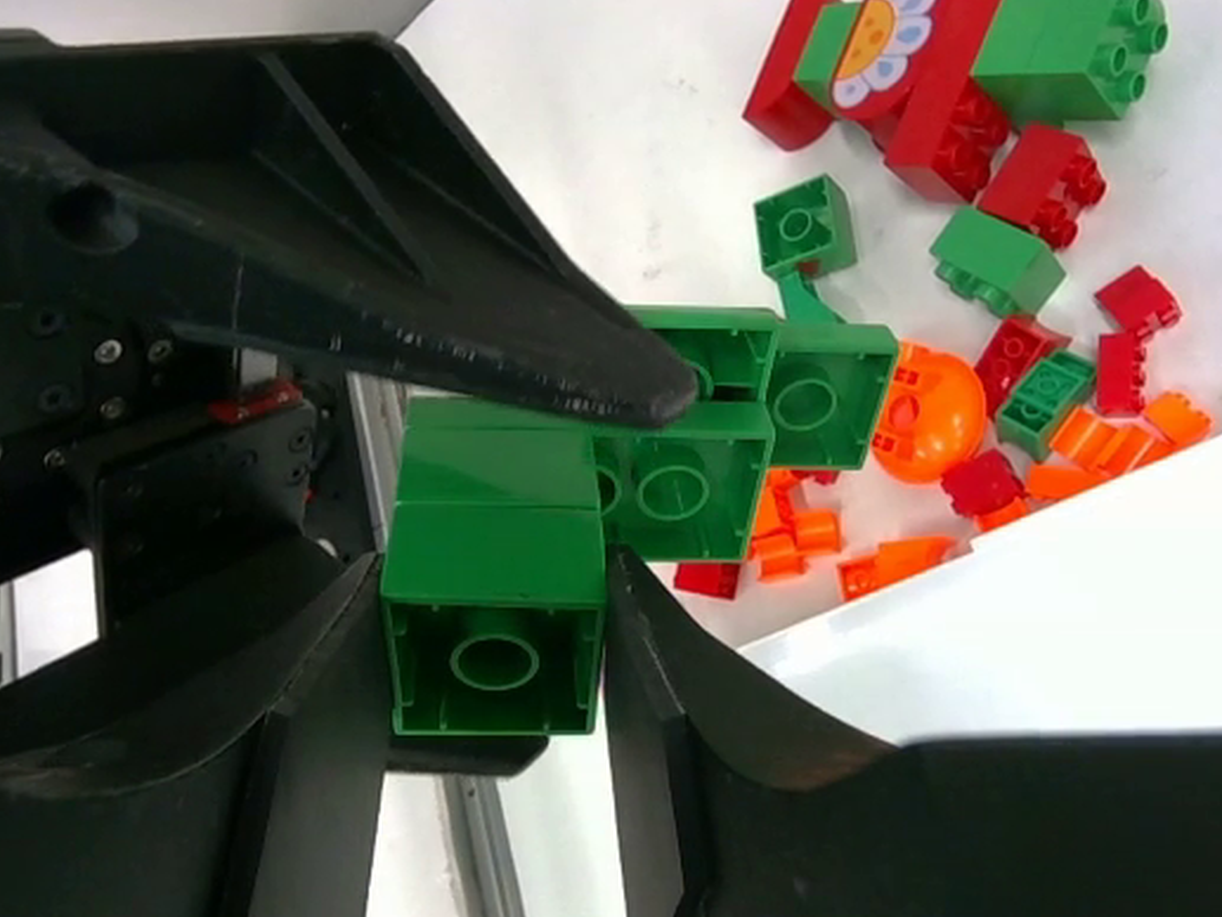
Would the green lego near (998, 265) lead if the green lego near (998, 265) and the small green square brick near (726, 346) got reeled in toward the camera together?

No.

In this frame rotated by 180 degrees, is the small green square brick near (726, 346) to the right or left of the green lego near (998, 265)?

Right.

Which vertical rule-of-thirds line is the green lego near (998, 265) nearer to: left or right?

Right.

